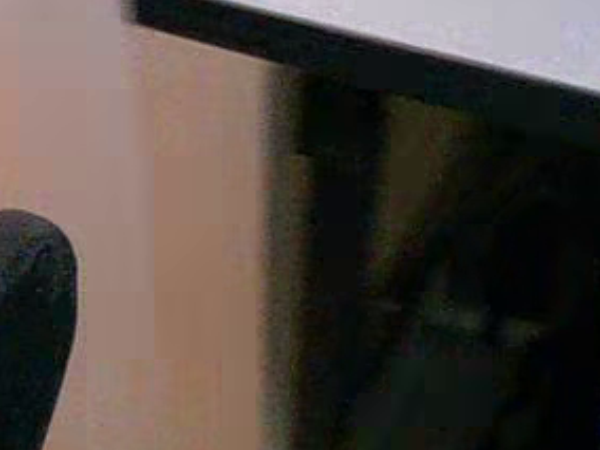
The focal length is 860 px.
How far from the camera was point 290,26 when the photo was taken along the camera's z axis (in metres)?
0.26

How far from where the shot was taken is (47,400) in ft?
0.30

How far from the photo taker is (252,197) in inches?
20.99

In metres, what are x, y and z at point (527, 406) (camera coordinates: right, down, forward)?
(0.236, 0.189, 0.906)

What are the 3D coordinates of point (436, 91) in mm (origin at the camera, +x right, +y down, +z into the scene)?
(39, -39, 246)

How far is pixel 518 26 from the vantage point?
0.824 feet

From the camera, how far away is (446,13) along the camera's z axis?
0.26 m

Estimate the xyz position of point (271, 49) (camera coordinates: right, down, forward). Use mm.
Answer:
(-9, -56, 267)

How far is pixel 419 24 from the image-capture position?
0.25 metres

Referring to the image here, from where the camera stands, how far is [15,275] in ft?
0.27

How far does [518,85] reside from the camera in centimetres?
23.1

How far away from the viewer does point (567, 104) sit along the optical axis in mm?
227
